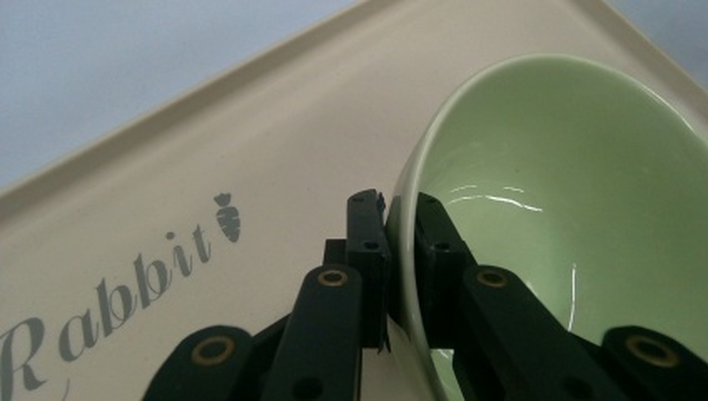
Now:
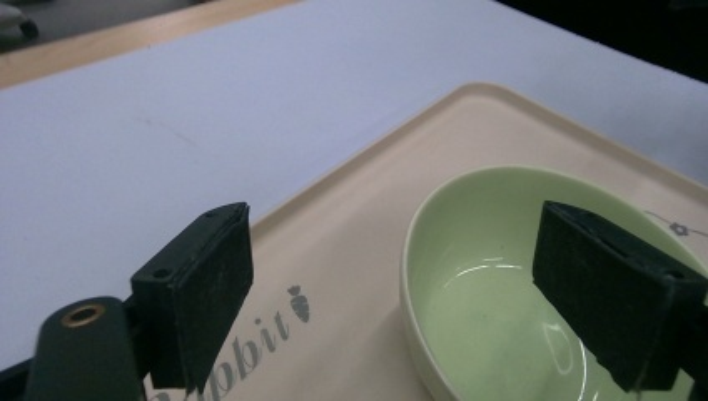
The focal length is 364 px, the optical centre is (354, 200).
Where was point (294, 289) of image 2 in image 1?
[223, 198]
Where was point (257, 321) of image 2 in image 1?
[170, 236]
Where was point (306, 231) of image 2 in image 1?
[247, 120]
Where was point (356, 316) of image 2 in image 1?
[300, 240]
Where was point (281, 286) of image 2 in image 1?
[205, 193]
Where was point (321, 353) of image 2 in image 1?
[249, 282]
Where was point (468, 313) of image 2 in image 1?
hidden
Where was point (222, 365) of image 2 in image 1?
[119, 288]
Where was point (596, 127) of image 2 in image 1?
[645, 26]
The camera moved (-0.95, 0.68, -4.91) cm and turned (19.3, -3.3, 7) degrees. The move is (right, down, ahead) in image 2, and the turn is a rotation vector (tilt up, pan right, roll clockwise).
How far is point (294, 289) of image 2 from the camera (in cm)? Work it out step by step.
In image 1: (223, 198)
Lens distortion: small
With the camera's turn undone = (223, 198) rotated by (-19.3, 3.3, -7) degrees = (247, 340)
Parallax in y = 340 - 289 = 51 px
Pixels from centre = 340 - 200 = 140 px
Depth = (focal length * move down - pixels from centre * move ahead) / parallax = (364 * 0.68 - 140 * (-4.91)) / 51 = (247.52 - (-687.4)) / 51 = 934.92 / 51 = 18.3 cm
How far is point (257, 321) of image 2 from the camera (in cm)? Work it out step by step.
In image 1: (170, 236)
Lens distortion: small
With the camera's turn undone = (170, 236) rotated by (-19.3, 3.3, -7) degrees = (192, 390)
Parallax in y = 390 - 321 = 69 px
Pixels from centre = 390 - 200 = 190 px
Depth = (focal length * move down - pixels from centre * move ahead) / parallax = (364 * 0.68 - 190 * (-4.91)) / 69 = (247.52 - (-932.9)) / 69 = 1180.42 / 69 = 17.1 cm
